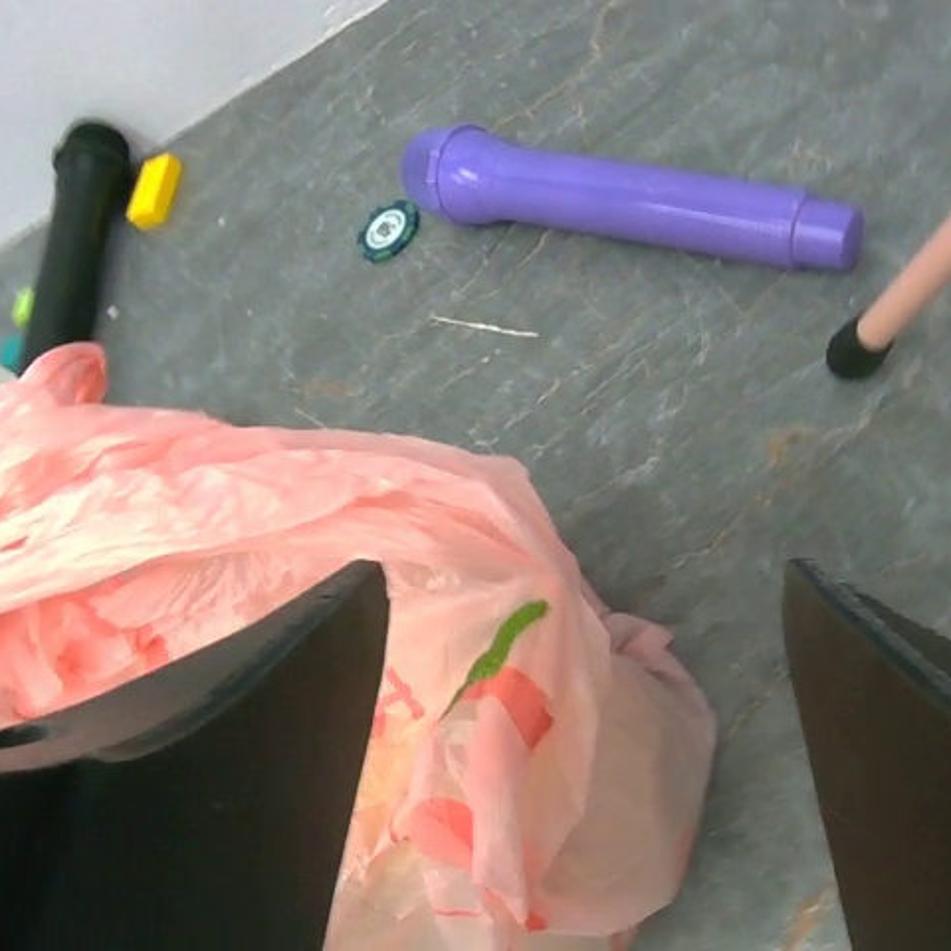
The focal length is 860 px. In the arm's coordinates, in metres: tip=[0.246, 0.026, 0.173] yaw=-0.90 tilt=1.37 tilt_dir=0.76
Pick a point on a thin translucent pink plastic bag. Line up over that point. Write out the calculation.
Thin translucent pink plastic bag: at (92, 533)
Where the gripper would land: (795, 733)
Error right in the image ≈ -0.094 m
Error up in the image ≈ 0.013 m
Image right, in the arm's axes = (cos(yaw), sin(yaw)) = (cos(-0.90), sin(-0.90)) = (0.622, -0.783)
Image up, in the arm's axes = (-sin(yaw), cos(yaw)) = (0.783, 0.622)
Move = error right × image right + error up × image up = -0.094 × (0.622, -0.783) + 0.013 × (0.783, 0.622) = (-0.048, 0.082) m
New position = tip + move = (0.246, 0.026) + (-0.048, 0.082) = (0.198, 0.108) m
Length of the move = √((-0.048)² + 0.082²) = 0.095 m
Lined up to begin with (within 0.02 m)? 0.095 ≥ 0.02, so no
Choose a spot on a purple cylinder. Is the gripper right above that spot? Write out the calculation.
Purple cylinder: at (482, 179)
Where the gripper would land: (795, 733)
Error right in the image ≈ -0.113 m
Error up in the image ≈ 0.258 m
Image right, in the arm's axes = (cos(yaw), sin(yaw)) = (cos(-0.90), sin(-0.90)) = (0.622, -0.783)
Image up, in the arm's axes = (-sin(yaw), cos(yaw)) = (0.783, 0.622)
Move = error right × image right + error up × image up = -0.113 × (0.622, -0.783) + 0.258 × (0.783, 0.622) = (0.132, 0.249) m
New position = tip + move = (0.246, 0.026) + (0.132, 0.249) = (0.378, 0.275) m
Length of the move = √(0.132² + 0.249²) = 0.282 m
Lined up (within 0.02 m)? 0.282 ≥ 0.02, so no
